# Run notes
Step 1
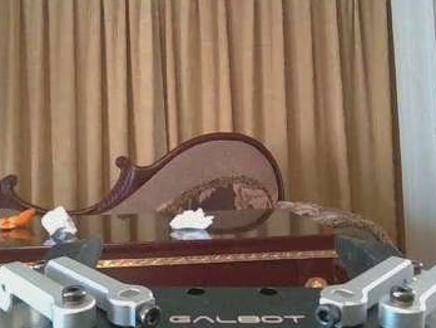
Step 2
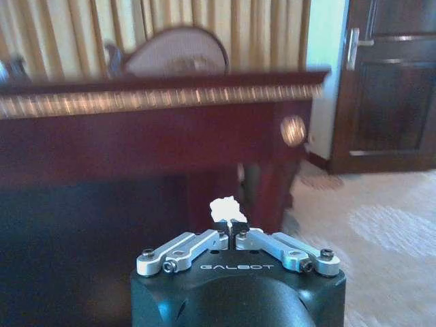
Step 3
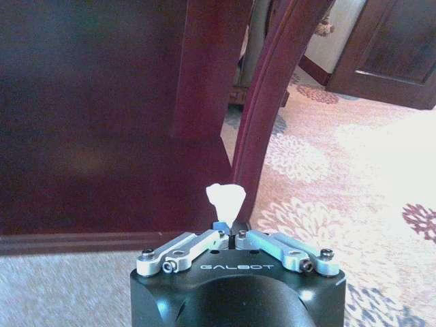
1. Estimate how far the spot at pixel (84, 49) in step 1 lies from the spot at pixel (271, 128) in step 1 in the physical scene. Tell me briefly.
~4.1 ft
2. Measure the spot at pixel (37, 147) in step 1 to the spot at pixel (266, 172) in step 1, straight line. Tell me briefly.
Roughly 4.6 ft in a straight line.
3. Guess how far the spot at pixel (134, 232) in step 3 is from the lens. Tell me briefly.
I'd estimate 1.9 ft.
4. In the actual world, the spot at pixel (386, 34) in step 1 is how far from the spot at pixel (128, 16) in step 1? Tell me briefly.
My estimate is 5.5 ft.
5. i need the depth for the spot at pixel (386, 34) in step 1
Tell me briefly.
It's roughly 10.5 ft from the lens.
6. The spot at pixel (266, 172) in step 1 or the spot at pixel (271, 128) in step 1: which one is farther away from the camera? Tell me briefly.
I'd go with the spot at pixel (271, 128) in step 1.
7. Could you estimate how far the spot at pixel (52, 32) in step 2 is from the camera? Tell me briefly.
6.8 ft or so.
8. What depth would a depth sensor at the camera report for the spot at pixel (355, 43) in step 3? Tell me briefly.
It's about 5.3 ft away.
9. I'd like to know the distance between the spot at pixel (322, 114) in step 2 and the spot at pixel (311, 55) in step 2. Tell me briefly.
About 1.6 ft.
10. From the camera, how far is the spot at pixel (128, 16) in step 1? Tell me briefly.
The camera is 9.8 ft from the spot at pixel (128, 16) in step 1.
